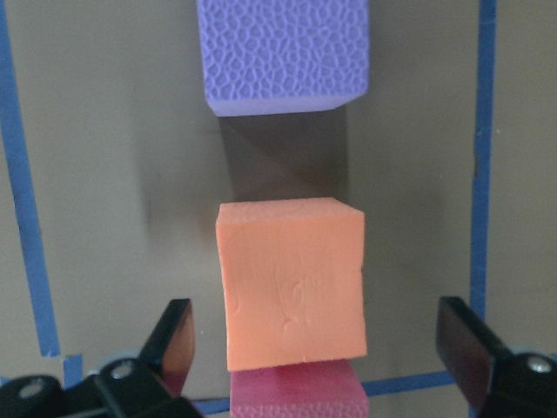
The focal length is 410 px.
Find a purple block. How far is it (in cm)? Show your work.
Position in the image: (277, 56)
Edge pixels: (203, 57), (367, 57)
Apparent span = 367 - 203 = 164 px
Real span ~ 5.8 cm
Distance = focal length * real span / apparent span = 410 * 5.8 / 164 = 14.5 cm
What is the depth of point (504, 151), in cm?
22.4
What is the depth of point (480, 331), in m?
0.117
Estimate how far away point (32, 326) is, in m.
0.211
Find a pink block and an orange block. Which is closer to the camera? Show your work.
Pink block: at (324, 389), depth ~ 18.3 cm
Orange block: at (291, 254), depth ~ 15.8 cm
Compare the depths: 15.8 < 18.3
Answer: orange block
